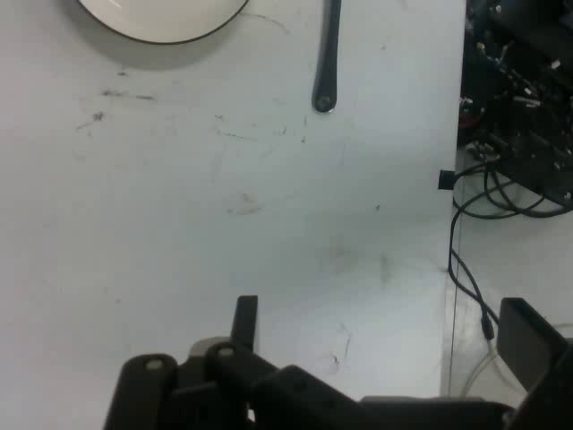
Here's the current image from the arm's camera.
In this photo, does the surface at (42, 252) lie less than 0.36 m from the point the shot was taken from? (Y/N)

N

In this photo, does the surface at (450, 343) lie less than 0.6 m from the point the shot was taken from? (Y/N)

N

In this photo, does the surface at (474, 223) lie less than 2 m from the point the shot was taken from? (Y/N)

Y

